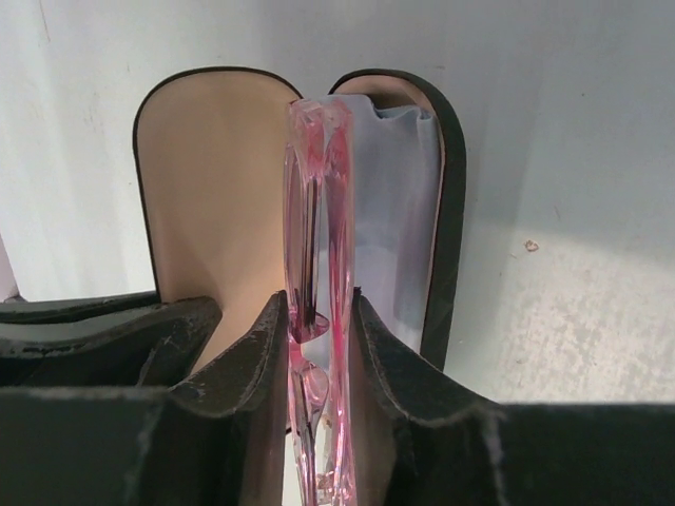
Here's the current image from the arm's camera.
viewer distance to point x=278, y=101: 0.158 m
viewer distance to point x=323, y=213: 0.140 m
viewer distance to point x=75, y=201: 0.368 m
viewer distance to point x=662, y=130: 0.124 m
